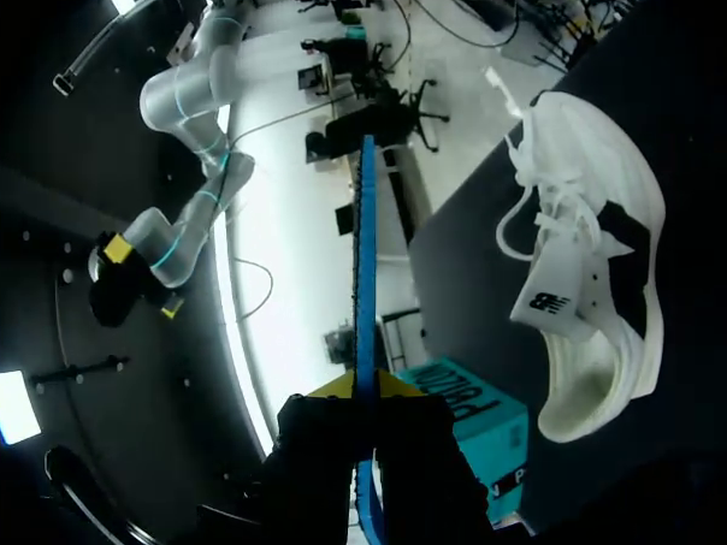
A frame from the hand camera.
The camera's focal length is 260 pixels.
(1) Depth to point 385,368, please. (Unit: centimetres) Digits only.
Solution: 266.1
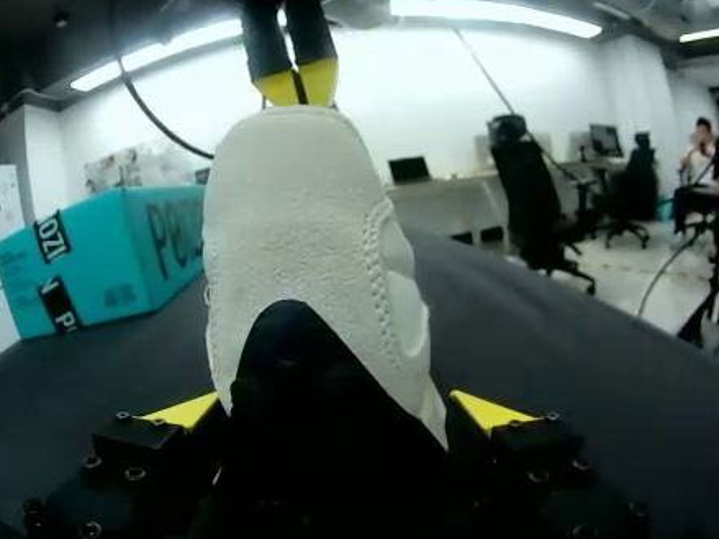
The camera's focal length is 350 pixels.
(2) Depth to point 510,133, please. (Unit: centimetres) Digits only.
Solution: 174.9
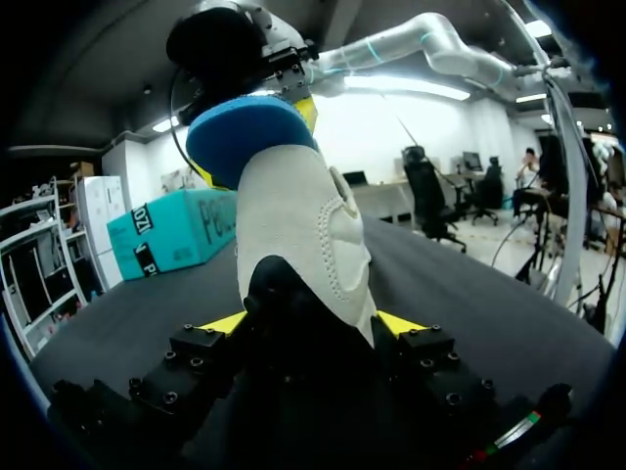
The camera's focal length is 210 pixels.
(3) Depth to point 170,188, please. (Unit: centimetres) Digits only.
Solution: 292.1
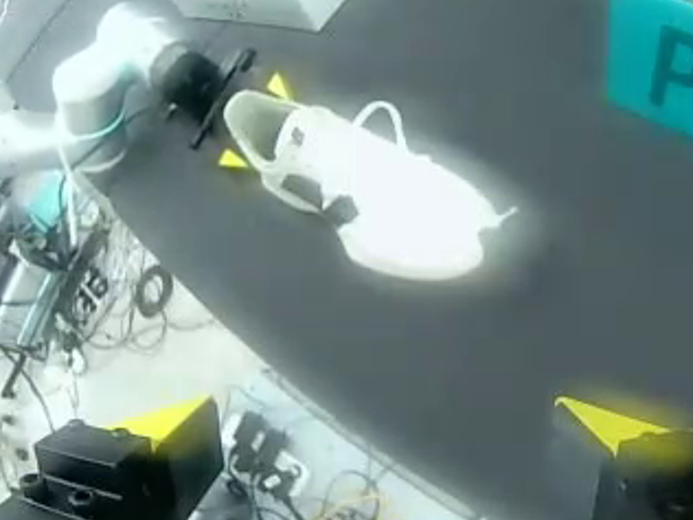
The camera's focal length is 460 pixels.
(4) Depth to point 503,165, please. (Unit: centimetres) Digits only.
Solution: 42.0
